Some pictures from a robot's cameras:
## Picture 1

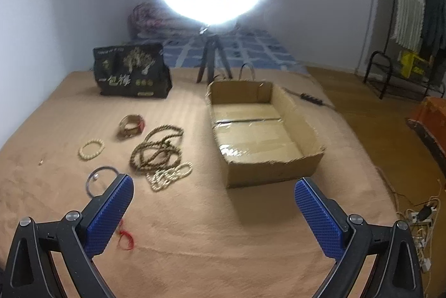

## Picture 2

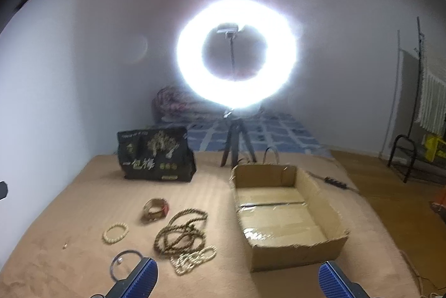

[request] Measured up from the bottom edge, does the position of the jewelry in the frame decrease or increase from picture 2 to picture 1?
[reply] increase
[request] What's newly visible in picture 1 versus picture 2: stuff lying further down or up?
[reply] down
